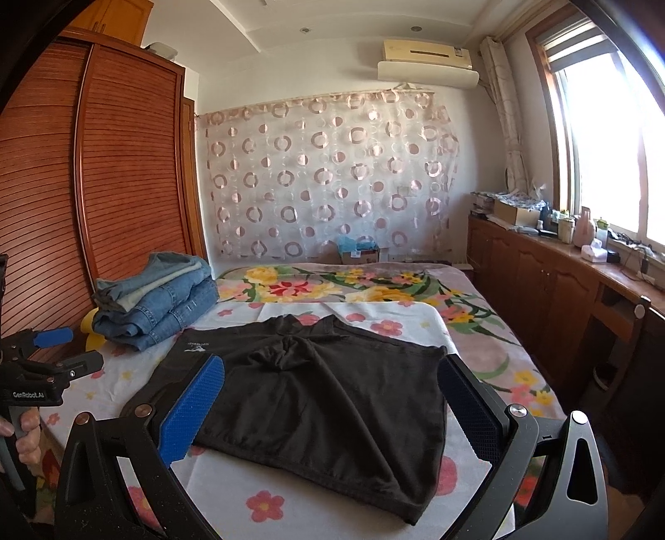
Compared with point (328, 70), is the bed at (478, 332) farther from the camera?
No.

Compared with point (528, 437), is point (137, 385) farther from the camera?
Yes.

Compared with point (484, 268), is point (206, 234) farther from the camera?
Yes.

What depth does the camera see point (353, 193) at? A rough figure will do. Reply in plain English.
The camera is separated from point (353, 193) by 2.2 meters.

